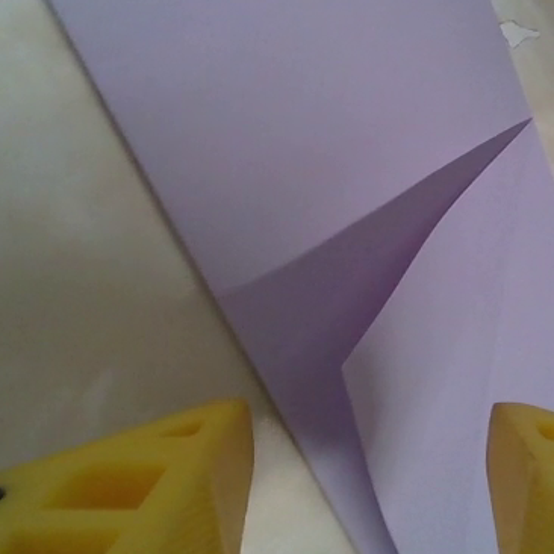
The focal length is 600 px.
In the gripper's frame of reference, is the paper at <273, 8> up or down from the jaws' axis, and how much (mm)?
57 millimeters up
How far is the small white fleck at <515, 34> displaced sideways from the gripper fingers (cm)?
3.8 centimeters to the right
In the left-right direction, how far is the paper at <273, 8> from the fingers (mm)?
19 millimeters to the left
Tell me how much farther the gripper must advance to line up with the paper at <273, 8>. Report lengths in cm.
5.2 centimeters
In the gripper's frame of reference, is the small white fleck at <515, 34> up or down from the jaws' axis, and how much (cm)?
4.6 centimeters up
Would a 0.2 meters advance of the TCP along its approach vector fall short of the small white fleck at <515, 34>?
No
